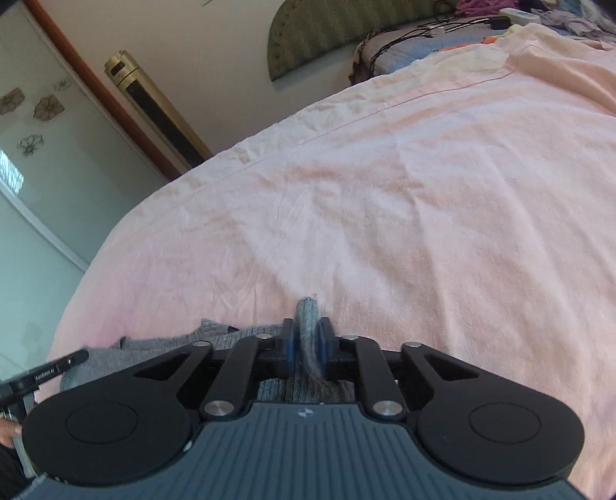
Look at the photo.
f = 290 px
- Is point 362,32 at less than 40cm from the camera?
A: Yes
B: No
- B
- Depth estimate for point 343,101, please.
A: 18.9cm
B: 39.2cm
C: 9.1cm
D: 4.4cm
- B
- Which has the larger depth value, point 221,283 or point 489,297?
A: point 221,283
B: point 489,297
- A
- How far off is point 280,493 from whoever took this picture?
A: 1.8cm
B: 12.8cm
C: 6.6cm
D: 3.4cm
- D
